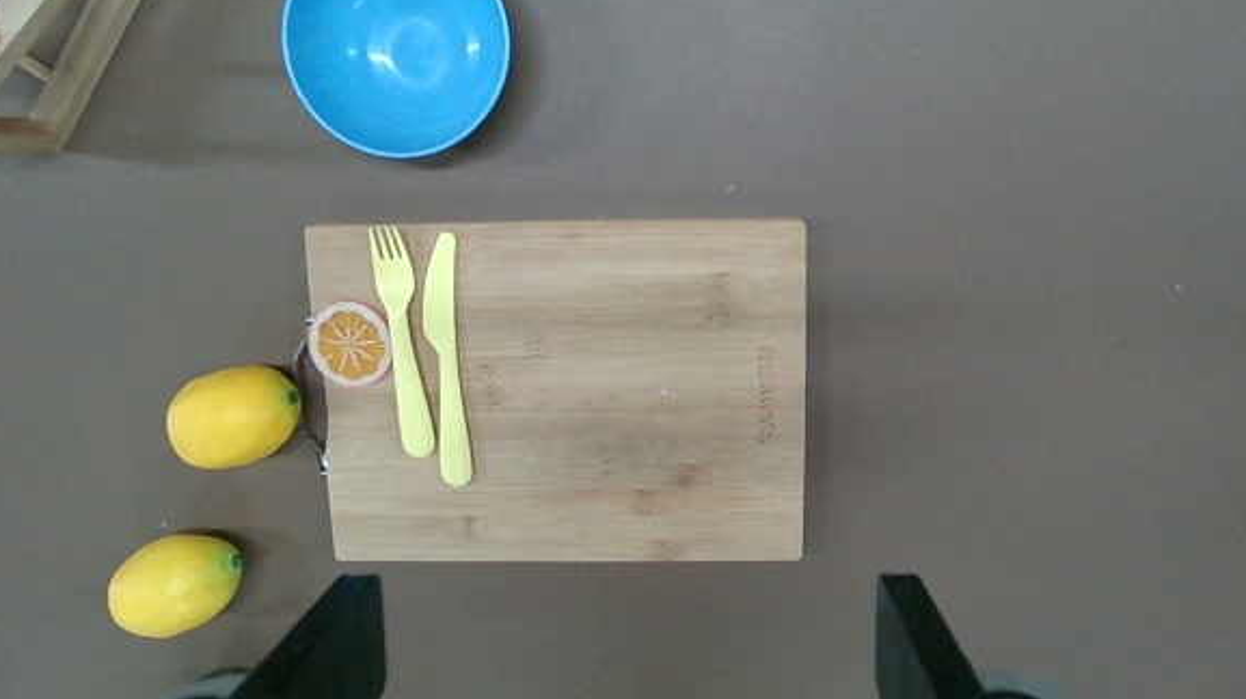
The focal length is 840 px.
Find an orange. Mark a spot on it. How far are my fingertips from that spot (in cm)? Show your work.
Where the fingertips would meet: pixel (632, 593), depth ≈ 16.4 cm
Orange: pixel (348, 337), depth ≈ 55.5 cm
Ahead = object depth − fingertip depth = 55.5 − 16.4 = 39.1 cm
Right of the fingertips ≈ -21.3 cm
Down from the fingertips ≈ -2.2 cm
Straight-line distance = √(ahead² + right² + down²) = √(39.1² + (-21.3)² + (-2.2)²) = 44.6 cm
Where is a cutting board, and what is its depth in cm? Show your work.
Pixel: (631, 352)
Edge pixels: (327, 390), (804, 390)
Size in the image = 804 − 327 = 477 px
Real size ≈ 32.2 cm
Depth = focal length × real size ÷ size in the image = 840 × 32.2 ÷ 477 = 56.7 cm
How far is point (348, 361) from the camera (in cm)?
55.7
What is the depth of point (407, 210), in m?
0.56
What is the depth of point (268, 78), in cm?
54.6
